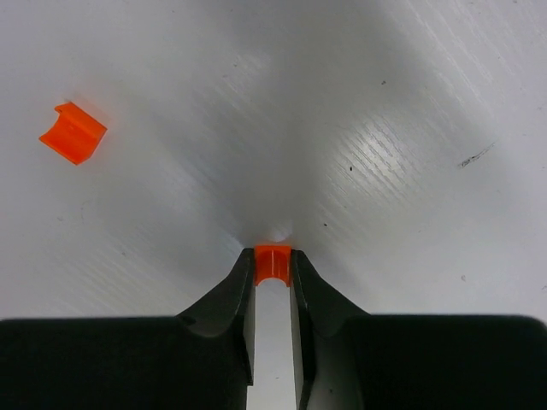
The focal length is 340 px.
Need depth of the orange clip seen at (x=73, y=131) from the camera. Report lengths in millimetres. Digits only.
125
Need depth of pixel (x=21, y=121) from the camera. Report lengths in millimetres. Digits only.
126
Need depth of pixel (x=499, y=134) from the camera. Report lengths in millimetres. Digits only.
121
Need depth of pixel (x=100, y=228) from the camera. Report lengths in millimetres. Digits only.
146
